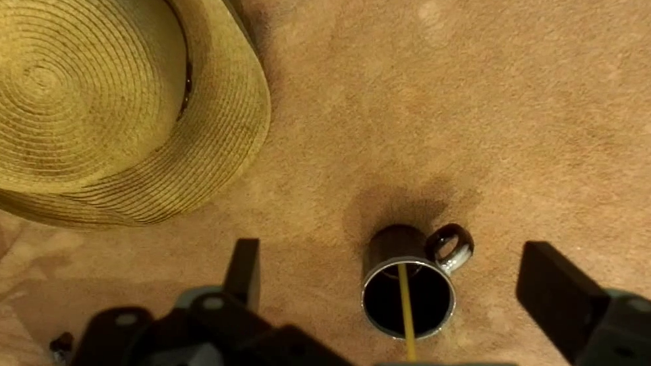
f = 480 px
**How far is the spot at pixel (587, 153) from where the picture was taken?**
Depth: 0.429 m.

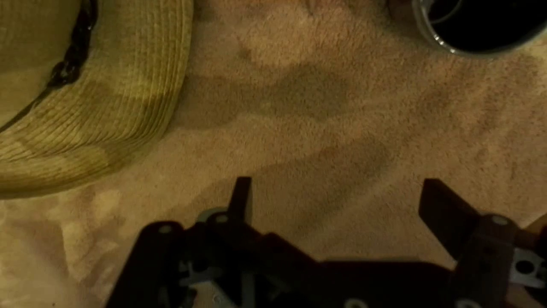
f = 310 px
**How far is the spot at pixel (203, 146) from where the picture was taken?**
Depth: 0.286 m.

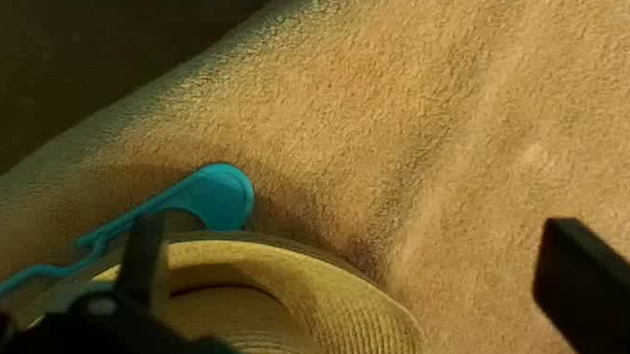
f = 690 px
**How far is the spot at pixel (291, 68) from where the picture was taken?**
Depth: 0.437 m.

